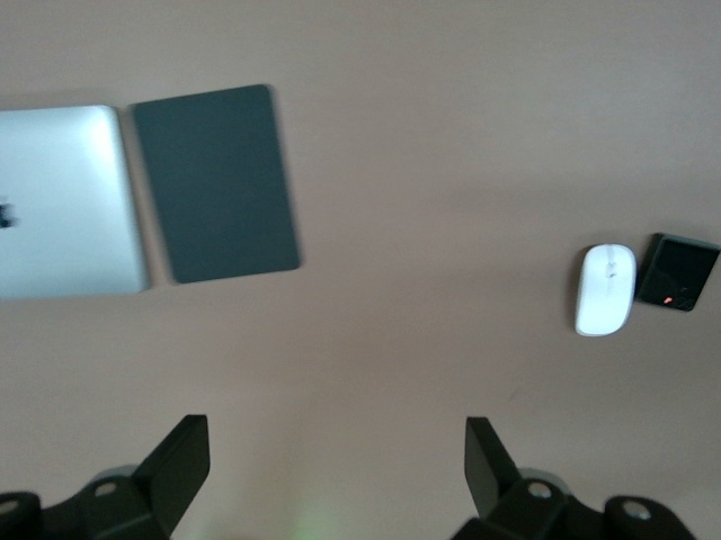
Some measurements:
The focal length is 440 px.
**How far should the end effector advance along its axis to be level with the white mouse?**
33.8 cm

**Gripper needs to go left or right to reach the white mouse?**
right

**What's the end-effector-frame vertical offset between the gripper's line and the white mouse?**
up by 2.0 cm

